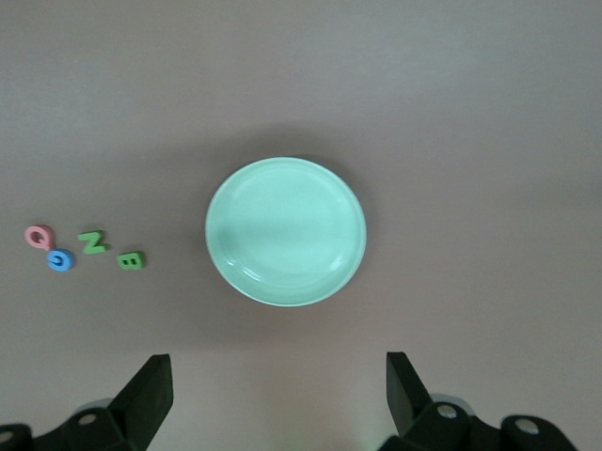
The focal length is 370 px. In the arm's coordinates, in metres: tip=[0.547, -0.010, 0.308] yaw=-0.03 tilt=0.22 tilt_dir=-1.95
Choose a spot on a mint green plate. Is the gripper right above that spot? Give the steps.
Mint green plate: at (285, 229)
Spot straight below the gripper: (310, 196)
Gap right in the image ≈ -0.033 m
Gap up in the image ≈ -0.044 m
Image right, in the arm's axes = (cos(yaw), sin(yaw)) = (cos(-0.03), sin(-0.03)) = (1.000, -0.030)
Image up, in the arm's axes = (-sin(yaw), cos(yaw)) = (0.030, 1.000)
Move = gap right × image right + gap up × image up = -0.033 × (1.000, -0.030) + (-0.044) × (0.030, 1.000) = (-0.034, -0.043) m
New position = tip + move = (0.547, -0.010) + (-0.034, -0.043) = (0.513, -0.053) m
Length of the move = √((-0.034)² + (-0.043)²) = 0.055 m
Lined up (within 0.02 m)? 0.055 ≥ 0.02, so no
